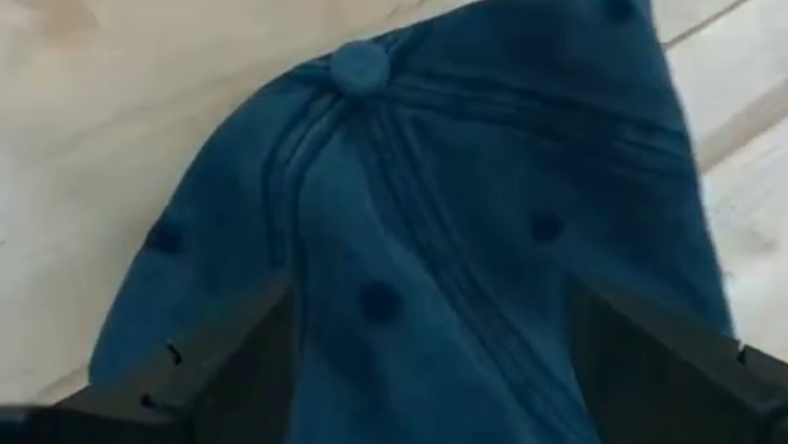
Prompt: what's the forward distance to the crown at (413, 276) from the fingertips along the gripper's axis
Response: About 5.3 centimetres along the axis.

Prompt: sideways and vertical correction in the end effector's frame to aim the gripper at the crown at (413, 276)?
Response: Move the gripper 0.1 centimetres to the left and 2.5 centimetres down.

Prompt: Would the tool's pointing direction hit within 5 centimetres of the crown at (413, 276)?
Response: yes

